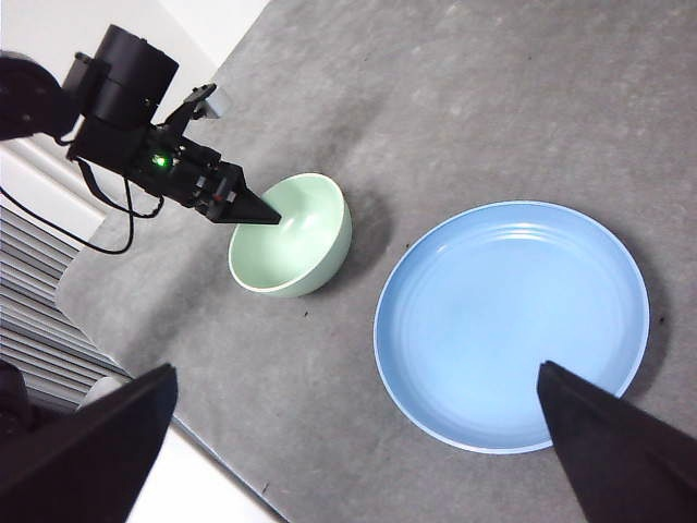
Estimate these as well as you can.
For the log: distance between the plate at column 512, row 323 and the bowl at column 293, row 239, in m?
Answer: Approx. 0.256 metres.
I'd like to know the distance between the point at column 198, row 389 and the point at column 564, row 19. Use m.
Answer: Approx. 0.538 metres.
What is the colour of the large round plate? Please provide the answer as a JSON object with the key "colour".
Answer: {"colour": "light blue"}
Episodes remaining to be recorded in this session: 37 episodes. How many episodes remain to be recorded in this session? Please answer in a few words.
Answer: 37 episodes remain.
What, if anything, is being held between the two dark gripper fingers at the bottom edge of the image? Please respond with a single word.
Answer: Nothing
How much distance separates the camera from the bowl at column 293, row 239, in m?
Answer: Approx. 0.534 metres.
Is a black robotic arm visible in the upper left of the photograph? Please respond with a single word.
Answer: Yes
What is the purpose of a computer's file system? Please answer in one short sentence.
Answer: A file system organises how data is stored and retrieved on a storage device.
